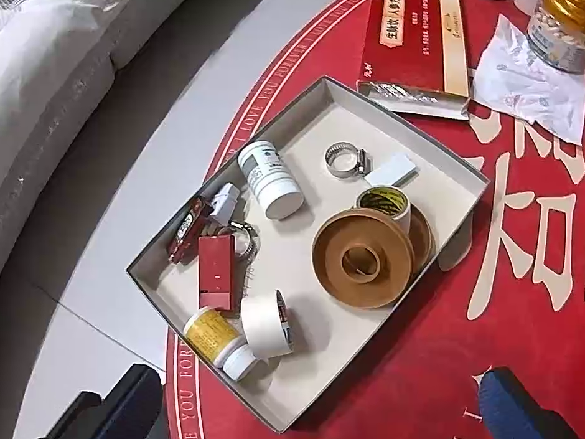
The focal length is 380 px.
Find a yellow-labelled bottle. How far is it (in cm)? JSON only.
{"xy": [216, 340], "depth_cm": 28.9}
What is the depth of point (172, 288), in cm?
34.6
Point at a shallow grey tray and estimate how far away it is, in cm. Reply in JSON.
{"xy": [471, 180], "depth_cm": 33.4}
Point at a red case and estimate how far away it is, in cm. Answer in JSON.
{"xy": [216, 271], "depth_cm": 32.4}
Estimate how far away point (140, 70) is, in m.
1.020
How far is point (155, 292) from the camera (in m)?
0.341
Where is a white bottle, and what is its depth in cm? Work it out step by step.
Position in the image: (270, 180)
Opposite edges: (251, 191), (288, 168)
Size in the image = sqrt((288 - 251)^2 + (191 - 168)^2) = 44 px
Physical size ≈ 3.8 cm
Depth = focal length * physical size / size in the image = 380 * 3.8 / 44 = 32.8 cm
